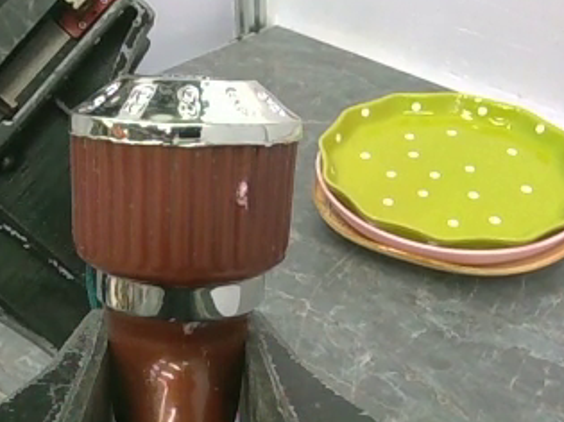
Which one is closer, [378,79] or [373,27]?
[378,79]

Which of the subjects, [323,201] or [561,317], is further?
[323,201]

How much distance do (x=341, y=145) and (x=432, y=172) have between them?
2.88 inches

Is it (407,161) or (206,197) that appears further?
(407,161)

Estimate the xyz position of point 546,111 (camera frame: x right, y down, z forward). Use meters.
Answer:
(0.244, -0.092, 0.691)

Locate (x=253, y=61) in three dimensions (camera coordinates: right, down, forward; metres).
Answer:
(-0.034, -0.169, 0.802)

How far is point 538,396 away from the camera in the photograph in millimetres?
421

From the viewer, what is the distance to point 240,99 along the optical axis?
0.106 metres

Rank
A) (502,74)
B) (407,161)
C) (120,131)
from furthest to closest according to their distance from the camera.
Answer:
(502,74) > (407,161) > (120,131)

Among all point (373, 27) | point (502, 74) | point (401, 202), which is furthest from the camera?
point (373, 27)

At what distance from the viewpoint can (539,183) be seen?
537 mm

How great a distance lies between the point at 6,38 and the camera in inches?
7.41

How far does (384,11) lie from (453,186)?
323 mm

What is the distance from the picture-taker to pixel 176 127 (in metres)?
0.098

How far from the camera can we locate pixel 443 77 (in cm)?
75.3

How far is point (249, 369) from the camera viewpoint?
11.3 cm

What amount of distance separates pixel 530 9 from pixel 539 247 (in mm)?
286

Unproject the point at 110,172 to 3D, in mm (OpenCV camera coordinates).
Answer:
(-25, -6, 102)

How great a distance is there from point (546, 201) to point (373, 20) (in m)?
0.357

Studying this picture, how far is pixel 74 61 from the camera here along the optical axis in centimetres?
19.3

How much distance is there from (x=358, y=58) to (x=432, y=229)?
35.6cm

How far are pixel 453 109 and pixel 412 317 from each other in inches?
8.35

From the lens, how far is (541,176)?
0.545 metres
